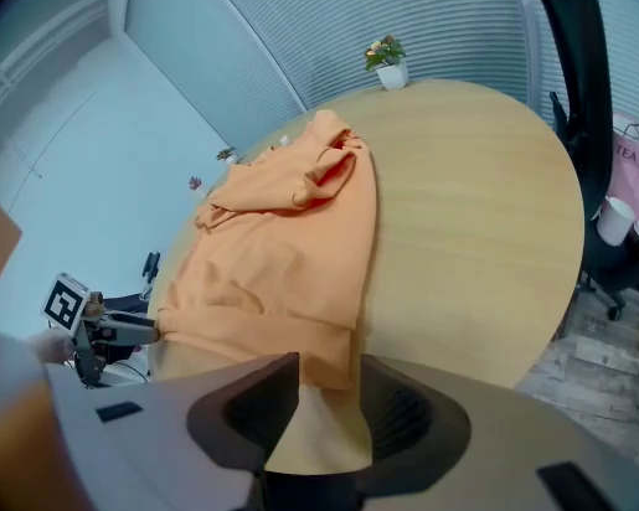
### Guess how far the spot at pixel (354,412) is from the lens.
9.5 centimetres

### does the spot at pixel (247,135) sit closer to the lens than the spot at pixel (266,419) does
Reply YES or NO.
NO

### How much distance lies between the spot at pixel (354,412) and the spot at pixel (288,129), point to point?
76.6 centimetres

### Could you estimate how much farther the spot at pixel (185,179) is from the camera than the spot at pixel (288,129)?
93.3 centimetres

### The spot at pixel (439,320) closer than the spot at pixel (185,129)? Reply YES or NO.
YES

### Kindly provide the distance between the spot at pixel (439,320) and the spot at pixel (185,179).
212.8 centimetres

